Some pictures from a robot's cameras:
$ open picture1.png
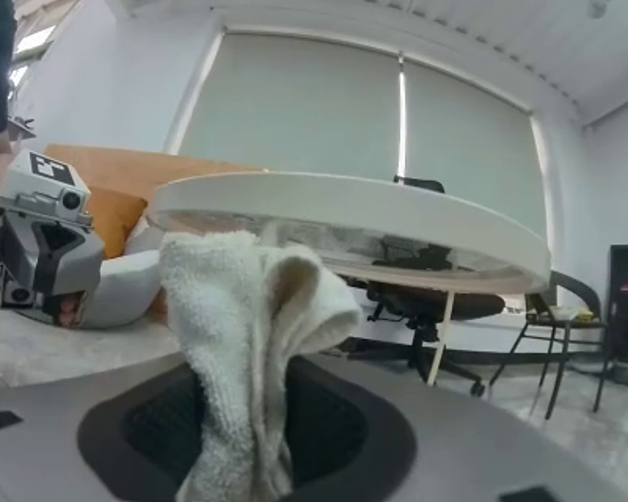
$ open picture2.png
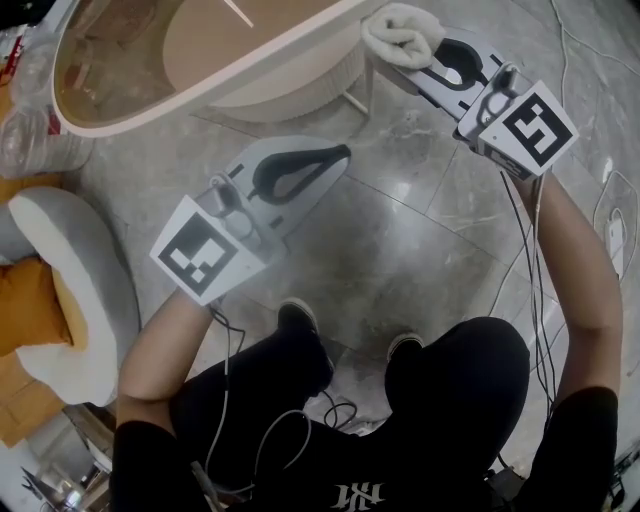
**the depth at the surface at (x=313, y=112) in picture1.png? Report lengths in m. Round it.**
about 1.8 m

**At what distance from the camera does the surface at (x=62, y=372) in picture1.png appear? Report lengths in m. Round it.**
about 0.4 m

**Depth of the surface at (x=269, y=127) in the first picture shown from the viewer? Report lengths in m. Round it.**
about 1.7 m

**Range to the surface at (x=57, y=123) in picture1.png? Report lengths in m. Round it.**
about 1.2 m

